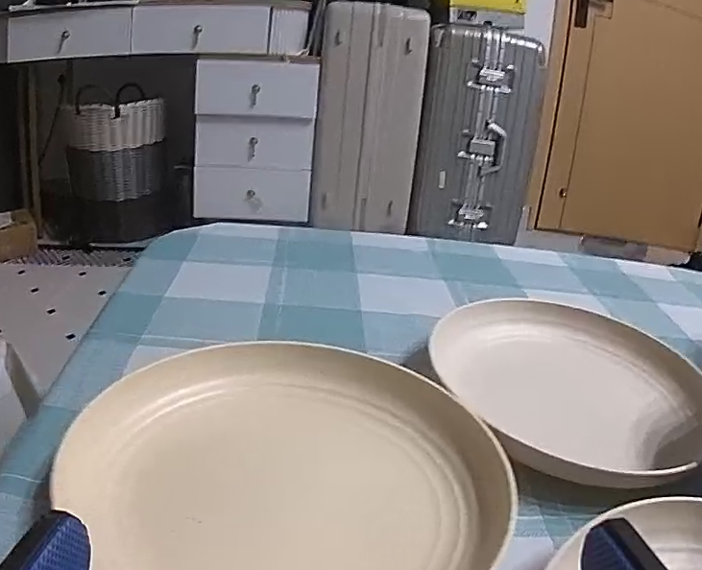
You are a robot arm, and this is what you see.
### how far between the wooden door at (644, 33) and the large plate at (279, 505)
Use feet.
roughly 9 feet

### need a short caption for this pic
Empty dishes on a checked tablecloth

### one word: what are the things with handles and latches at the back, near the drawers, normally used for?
Travel

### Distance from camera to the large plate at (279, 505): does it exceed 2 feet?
nope

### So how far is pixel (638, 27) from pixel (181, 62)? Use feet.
roughly 7 feet

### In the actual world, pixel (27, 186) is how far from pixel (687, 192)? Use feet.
roughly 10 feet

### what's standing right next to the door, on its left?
It's a silver-grey suitcase with metal latches.

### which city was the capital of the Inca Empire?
Cusco, in present-day Peru, was the Inca capital.

